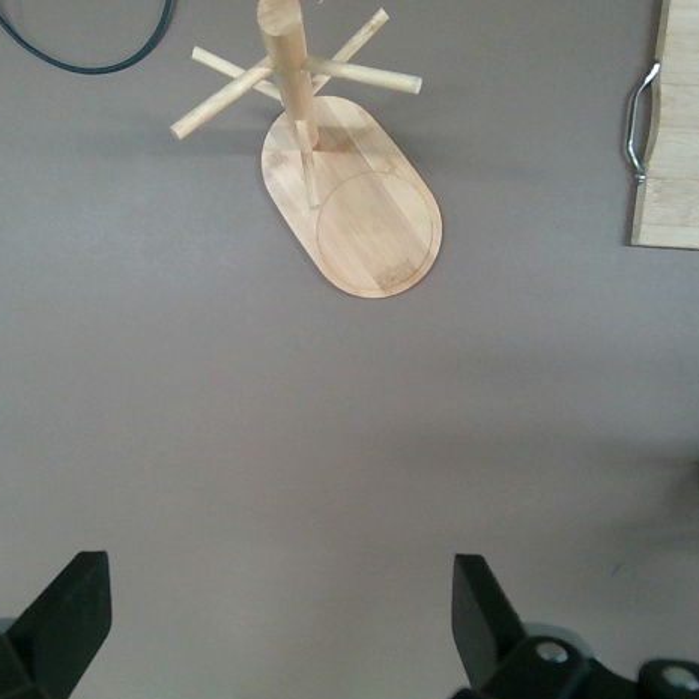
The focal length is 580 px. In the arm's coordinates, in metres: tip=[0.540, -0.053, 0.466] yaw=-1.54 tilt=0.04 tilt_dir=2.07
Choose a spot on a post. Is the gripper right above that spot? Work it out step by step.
Post: pixel (277, 38)
Where the gripper would land: (322, 379)
Offset right in the image ~ -0.015 m
Offset up in the image ~ 0.231 m
Image right, in the arm's axes = (cos(yaw), sin(yaw)) = (cos(-1.54), sin(-1.54)) = (0.031, -1.000)
Image up, in the arm's axes = (-sin(yaw), cos(yaw)) = (1.000, 0.031)
Move = offset right * image right + offset up * image up = -0.015 * (0.031, -1.000) + 0.231 * (1.000, 0.031) = (0.231, 0.022) m
New position = tip + move = (0.540, -0.053) + (0.231, 0.022) = (0.771, -0.031) m
Distance to move = sqrt(0.231**2 + 0.022**2) = 0.232 m
Lined up (within 0.02 m)? 0.232 >= 0.02, so no
